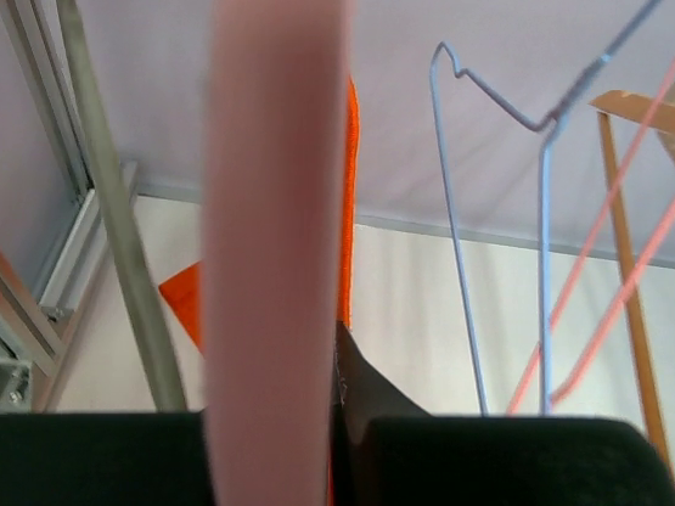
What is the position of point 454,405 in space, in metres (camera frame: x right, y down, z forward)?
(0.145, 0.190, 0.584)

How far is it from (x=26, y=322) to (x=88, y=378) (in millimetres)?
132

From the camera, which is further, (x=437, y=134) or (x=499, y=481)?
(x=437, y=134)

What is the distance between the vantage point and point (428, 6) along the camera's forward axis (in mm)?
501

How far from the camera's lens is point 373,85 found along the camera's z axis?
576mm

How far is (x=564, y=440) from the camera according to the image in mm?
33

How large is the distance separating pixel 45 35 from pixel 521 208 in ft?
2.18

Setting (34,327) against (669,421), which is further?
(669,421)

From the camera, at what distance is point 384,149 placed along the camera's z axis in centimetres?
65.2

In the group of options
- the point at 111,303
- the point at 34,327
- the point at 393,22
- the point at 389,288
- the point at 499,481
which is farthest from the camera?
the point at 389,288

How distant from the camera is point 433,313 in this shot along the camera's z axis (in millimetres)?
664

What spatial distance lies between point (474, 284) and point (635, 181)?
0.27m

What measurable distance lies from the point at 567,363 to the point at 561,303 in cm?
8.7

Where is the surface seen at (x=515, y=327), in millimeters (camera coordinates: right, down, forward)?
(252, 107, 674)

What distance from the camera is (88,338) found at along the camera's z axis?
0.56 m

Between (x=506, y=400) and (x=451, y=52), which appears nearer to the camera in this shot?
(x=451, y=52)

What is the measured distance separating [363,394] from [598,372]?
68.3 cm

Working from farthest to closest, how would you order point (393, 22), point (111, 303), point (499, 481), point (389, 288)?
point (389, 288), point (111, 303), point (393, 22), point (499, 481)

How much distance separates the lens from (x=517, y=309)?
69.5cm

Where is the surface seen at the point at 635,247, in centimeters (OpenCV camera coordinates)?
(50.6, -0.9, 81.2)

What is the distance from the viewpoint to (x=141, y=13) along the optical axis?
20.36 inches

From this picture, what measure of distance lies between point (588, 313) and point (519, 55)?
0.40 meters

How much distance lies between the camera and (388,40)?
1.742ft
